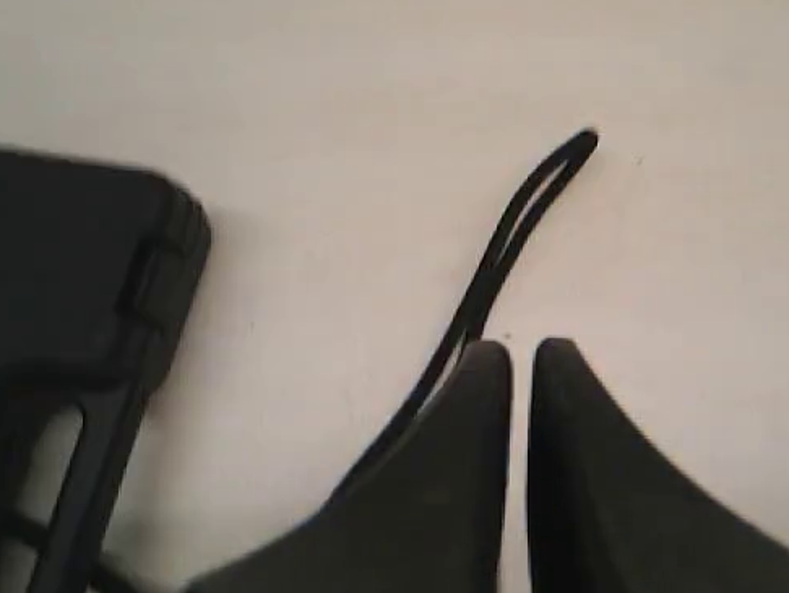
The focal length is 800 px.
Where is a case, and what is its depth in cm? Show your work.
Location: (73, 291)
Endpoints: (96, 163), (96, 561)
Size in pixels = 561 - 163 = 398 px
Real size ≈ 13.5 cm
Distance from the camera = focal length · real size / size in pixels = 800 · 13.5 / 398 = 27.1 cm
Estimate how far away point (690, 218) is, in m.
0.362
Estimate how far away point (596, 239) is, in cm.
35.6
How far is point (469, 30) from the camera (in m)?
0.392
